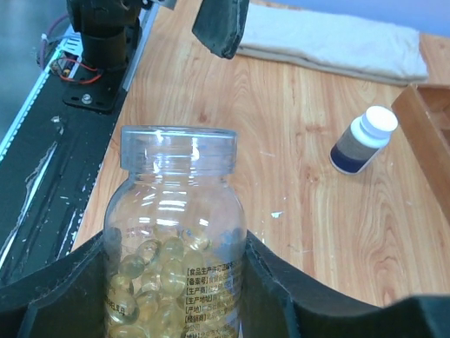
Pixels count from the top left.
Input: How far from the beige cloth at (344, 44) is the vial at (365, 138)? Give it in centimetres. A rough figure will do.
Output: 26 cm
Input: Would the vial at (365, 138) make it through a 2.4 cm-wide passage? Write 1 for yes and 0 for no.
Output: 0
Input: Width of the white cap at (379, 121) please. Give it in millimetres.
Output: 38 mm
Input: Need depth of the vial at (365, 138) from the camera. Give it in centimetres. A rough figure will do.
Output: 41 cm
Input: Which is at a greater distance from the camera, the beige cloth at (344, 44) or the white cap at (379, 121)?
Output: the beige cloth
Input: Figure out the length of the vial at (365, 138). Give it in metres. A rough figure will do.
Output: 0.09 m
